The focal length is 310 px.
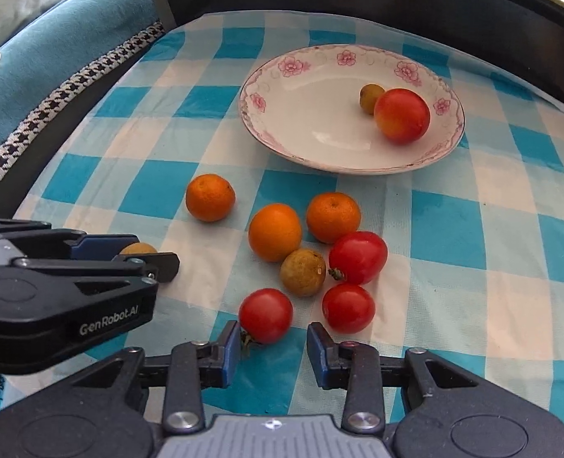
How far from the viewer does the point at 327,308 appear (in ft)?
0.53

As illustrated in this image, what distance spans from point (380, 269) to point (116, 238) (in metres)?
0.17

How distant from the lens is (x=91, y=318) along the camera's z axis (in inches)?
3.51

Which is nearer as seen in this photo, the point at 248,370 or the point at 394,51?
the point at 248,370

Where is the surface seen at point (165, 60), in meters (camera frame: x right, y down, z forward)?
(-0.151, -0.228, 0.347)

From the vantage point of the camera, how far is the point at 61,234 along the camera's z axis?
0.500 feet

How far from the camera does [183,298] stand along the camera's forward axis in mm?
188

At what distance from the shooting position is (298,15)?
308 mm

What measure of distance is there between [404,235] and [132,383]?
0.595ft

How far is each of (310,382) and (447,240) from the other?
0.13m

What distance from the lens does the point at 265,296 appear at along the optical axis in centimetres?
16.1

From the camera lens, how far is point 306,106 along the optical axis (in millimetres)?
264

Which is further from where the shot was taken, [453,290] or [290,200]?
[290,200]

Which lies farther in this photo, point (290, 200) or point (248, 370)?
point (290, 200)

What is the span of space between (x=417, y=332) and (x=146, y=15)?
0.52m

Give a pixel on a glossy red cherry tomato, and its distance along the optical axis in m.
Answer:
(265, 315), 0.156 m

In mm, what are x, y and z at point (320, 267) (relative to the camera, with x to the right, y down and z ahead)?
(22, 21, 170)

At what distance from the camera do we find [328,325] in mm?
170
